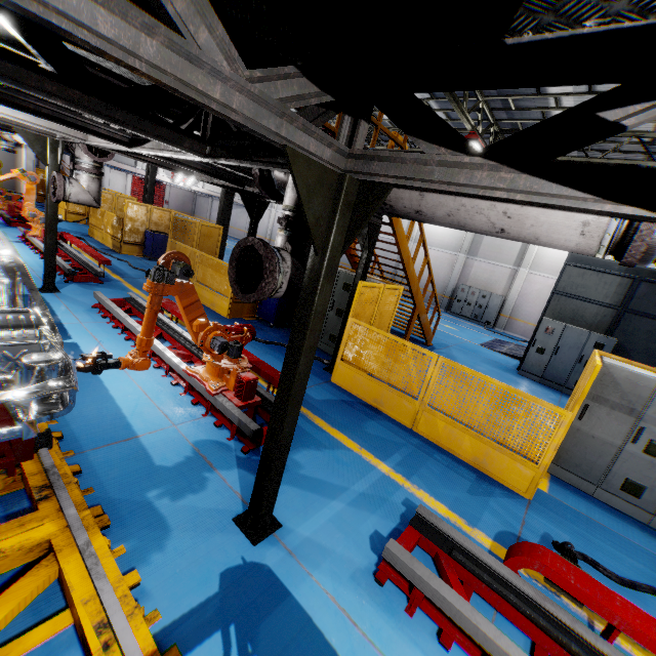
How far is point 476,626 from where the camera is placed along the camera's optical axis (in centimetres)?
259

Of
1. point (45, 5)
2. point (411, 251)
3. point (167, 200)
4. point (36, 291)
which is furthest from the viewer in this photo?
point (167, 200)

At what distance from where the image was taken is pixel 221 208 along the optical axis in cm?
1409

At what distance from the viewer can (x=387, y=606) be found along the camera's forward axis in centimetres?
293

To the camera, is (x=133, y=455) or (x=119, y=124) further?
(x=133, y=455)

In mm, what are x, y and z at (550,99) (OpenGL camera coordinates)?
(7599, 7773, -11180)

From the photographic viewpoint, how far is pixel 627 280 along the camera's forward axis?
1050 cm

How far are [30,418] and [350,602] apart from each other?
3.30m

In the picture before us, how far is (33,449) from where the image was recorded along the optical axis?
311 cm

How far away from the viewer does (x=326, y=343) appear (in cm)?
883

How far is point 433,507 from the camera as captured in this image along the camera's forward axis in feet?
14.0

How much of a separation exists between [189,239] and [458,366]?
34.1 ft

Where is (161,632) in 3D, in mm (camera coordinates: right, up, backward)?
(-1190, -2179, -2344)

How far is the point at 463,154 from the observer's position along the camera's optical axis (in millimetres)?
2006

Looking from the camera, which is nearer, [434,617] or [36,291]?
[434,617]

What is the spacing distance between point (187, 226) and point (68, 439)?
950cm

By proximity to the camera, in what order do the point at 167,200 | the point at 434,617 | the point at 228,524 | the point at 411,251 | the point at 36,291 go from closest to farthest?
the point at 434,617
the point at 228,524
the point at 36,291
the point at 411,251
the point at 167,200

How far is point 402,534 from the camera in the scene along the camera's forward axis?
11.3 feet

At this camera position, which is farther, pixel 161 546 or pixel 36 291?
pixel 36 291

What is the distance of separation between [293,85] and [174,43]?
0.74m

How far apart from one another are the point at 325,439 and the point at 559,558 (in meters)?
3.01

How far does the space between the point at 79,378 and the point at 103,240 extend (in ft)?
42.6

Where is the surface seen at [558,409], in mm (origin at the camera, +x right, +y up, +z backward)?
(3269, -1158, -4660)
